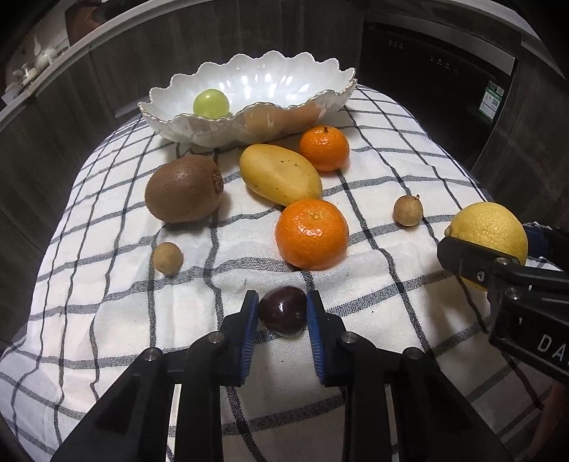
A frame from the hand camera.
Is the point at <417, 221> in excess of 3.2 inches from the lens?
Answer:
yes
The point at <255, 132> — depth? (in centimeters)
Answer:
17.7 centimeters
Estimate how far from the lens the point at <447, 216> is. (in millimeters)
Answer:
166 millimeters
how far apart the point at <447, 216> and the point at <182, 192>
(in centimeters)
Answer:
23.1 centimeters
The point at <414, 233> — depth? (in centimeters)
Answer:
15.8 centimeters
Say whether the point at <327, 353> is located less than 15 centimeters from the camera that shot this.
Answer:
yes
